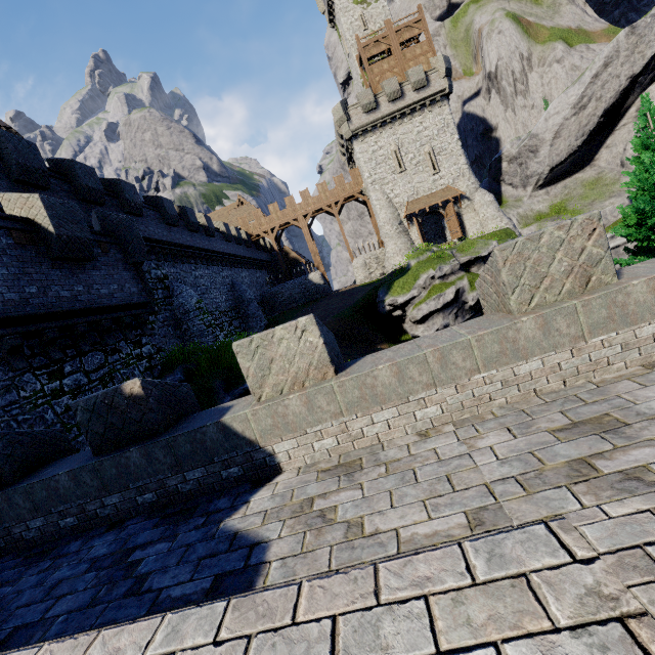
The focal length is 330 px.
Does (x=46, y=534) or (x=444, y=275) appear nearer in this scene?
(x=46, y=534)

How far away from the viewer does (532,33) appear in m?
48.7

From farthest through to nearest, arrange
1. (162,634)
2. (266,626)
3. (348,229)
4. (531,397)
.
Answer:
(348,229) > (531,397) > (162,634) > (266,626)

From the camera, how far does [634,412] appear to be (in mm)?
3369

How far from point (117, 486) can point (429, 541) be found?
4.87m

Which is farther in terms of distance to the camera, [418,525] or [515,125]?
[515,125]

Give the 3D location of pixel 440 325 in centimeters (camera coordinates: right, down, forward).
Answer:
(731, -10, 2117)

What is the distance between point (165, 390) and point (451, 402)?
467 centimetres

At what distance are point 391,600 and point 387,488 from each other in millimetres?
2458

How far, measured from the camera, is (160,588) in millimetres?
3422

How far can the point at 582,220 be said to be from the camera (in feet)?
13.9

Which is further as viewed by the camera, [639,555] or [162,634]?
[162,634]

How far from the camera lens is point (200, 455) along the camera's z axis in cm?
496

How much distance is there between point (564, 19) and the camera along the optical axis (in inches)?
1901

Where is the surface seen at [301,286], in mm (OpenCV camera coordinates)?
(-3051, -4845, 38281)

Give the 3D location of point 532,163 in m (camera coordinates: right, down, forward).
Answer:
(22.13, -17.71, 35.31)

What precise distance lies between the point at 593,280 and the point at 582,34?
2649 inches

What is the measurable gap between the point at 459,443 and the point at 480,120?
65.2m

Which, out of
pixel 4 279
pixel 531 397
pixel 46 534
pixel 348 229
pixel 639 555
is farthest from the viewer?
pixel 348 229

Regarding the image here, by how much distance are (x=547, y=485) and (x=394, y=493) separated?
4.66ft

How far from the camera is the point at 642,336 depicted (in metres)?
4.12

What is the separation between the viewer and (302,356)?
4863 mm

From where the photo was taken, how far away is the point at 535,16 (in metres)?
49.6
